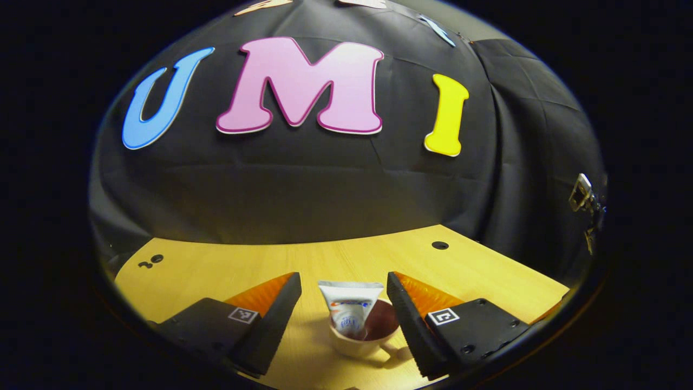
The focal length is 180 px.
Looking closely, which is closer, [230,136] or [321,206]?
[230,136]

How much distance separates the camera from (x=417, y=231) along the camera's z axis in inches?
20.32

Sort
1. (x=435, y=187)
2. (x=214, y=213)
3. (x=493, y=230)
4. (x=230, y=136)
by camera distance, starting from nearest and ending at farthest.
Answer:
(x=230, y=136)
(x=214, y=213)
(x=435, y=187)
(x=493, y=230)

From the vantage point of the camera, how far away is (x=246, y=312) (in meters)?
0.061

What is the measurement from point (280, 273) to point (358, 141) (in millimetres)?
371

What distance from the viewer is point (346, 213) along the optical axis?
17.22 inches

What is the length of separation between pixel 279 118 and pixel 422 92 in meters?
0.374

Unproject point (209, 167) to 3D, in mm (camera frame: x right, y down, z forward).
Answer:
(-308, -81, 294)

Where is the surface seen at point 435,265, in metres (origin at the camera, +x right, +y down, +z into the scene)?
(0.208, 0.177, 0.341)

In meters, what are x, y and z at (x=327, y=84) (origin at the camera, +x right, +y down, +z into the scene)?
(-0.039, -0.279, 0.295)

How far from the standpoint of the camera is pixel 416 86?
343 mm

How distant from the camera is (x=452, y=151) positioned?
0.440 m

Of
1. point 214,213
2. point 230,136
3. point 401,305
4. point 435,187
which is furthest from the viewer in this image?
point 435,187

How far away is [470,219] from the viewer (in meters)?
0.585

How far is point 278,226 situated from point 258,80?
0.392 m

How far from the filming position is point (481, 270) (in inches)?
11.38

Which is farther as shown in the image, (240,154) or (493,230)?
(493,230)

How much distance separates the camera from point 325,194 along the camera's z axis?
0.403m

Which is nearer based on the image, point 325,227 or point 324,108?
point 324,108

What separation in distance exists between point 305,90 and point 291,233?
1.262 ft

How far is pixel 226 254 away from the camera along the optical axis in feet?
1.142

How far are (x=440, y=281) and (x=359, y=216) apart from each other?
0.273 metres

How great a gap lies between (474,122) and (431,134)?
247 millimetres
